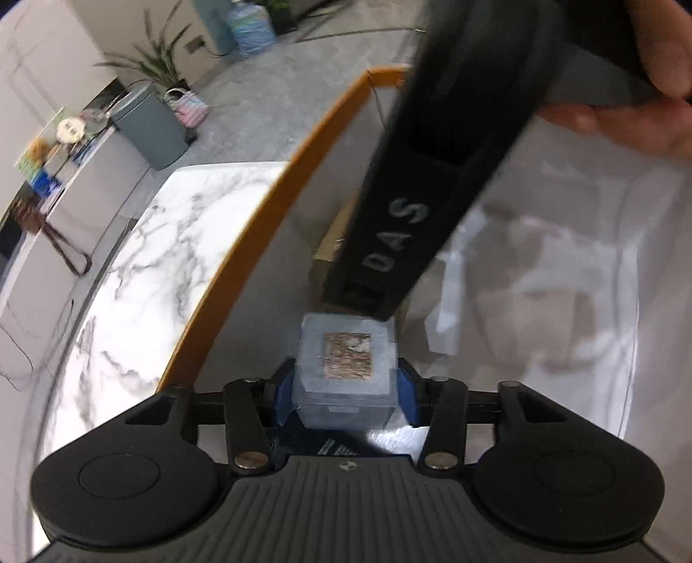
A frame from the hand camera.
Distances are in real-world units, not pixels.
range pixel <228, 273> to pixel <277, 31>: 269.2 centimeters.
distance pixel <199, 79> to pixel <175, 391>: 235.6 centimeters.
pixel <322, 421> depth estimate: 14.5 centimeters.
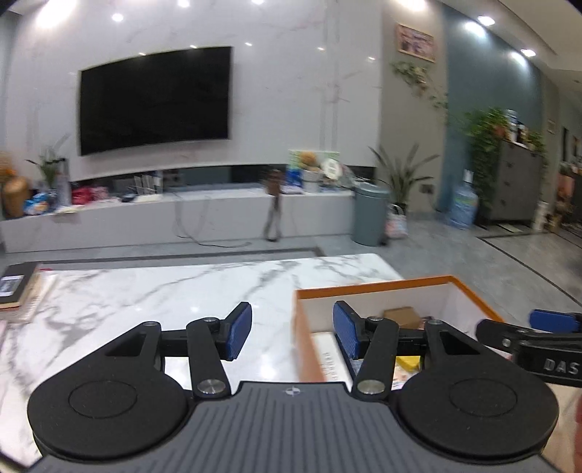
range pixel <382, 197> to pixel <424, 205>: 98.1 centimeters.
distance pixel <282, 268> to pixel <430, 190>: 225.3 centimeters.
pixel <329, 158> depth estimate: 202.8 centimeters.
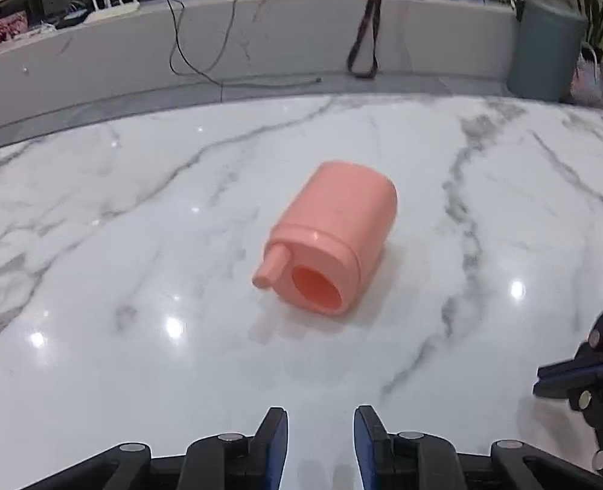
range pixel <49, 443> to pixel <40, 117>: 168.2 centimeters.
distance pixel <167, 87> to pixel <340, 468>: 160.3 centimeters.
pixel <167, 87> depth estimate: 153.7 centimeters.
